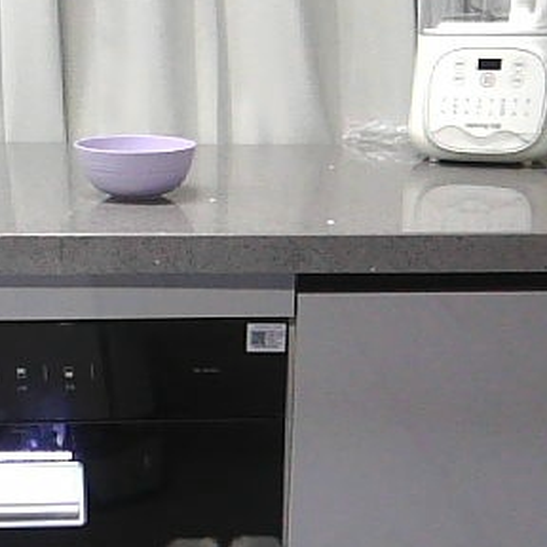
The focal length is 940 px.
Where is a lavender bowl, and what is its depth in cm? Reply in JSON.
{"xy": [137, 166], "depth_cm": 99.2}
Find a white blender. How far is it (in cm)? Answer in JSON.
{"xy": [490, 69], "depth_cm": 121.7}
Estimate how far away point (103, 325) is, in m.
0.941
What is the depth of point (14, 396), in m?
0.964
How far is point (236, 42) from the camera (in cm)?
146.7
